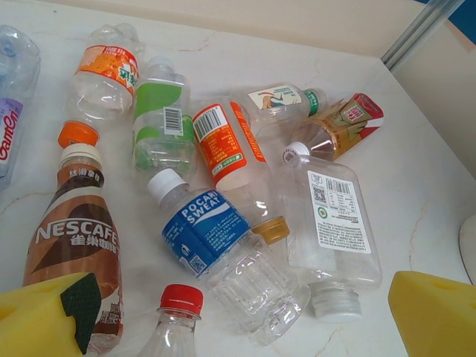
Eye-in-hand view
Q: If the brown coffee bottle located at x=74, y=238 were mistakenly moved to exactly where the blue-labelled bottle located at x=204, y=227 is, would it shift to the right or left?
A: right
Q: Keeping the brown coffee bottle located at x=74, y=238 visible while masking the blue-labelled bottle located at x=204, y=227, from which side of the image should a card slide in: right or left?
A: right
